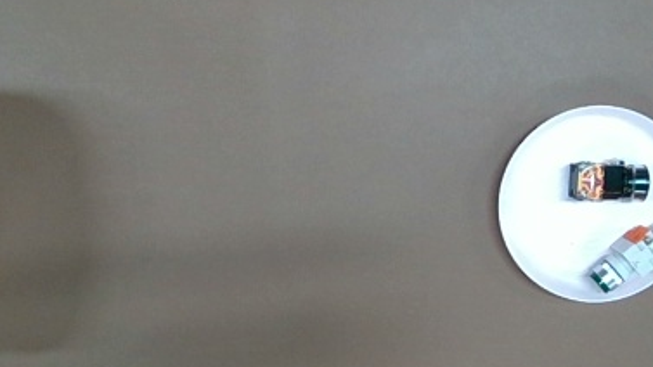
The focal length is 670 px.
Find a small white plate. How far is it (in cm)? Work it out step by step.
Pixel: (556, 234)
Endpoints: (598, 106), (598, 302)
Apparent size = 302 - 106 = 196 px
True size ~ 18.4 cm
Distance = focal length * true size / apparent size = 670 * 18.4 / 196 = 62.9 cm
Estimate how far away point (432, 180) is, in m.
0.642
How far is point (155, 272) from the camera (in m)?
0.654
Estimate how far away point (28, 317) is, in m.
0.660
